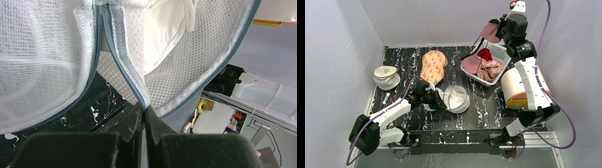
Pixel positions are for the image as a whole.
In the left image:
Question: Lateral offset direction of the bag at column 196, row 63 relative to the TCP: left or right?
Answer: Right

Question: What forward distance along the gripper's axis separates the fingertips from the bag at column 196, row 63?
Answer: 66 mm

